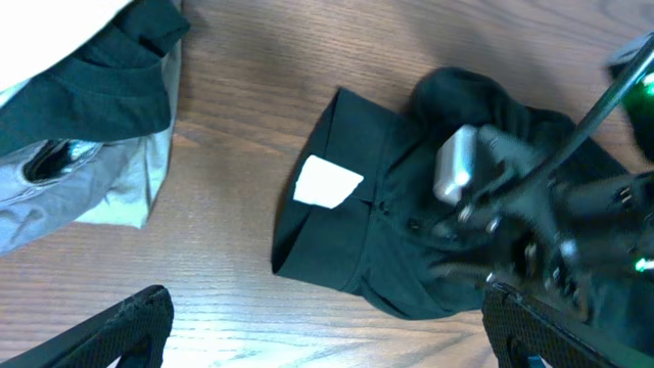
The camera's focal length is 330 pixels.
Q1. Report the distance the grey garment seen at <35, 215> lies ahead of the fingertips along the gripper's heading.
A1. 10.8 centimetres

Q2. Left/right offset of the grey garment seen at <35, 215> with respect to the end effector?
A2. 18.7 centimetres left

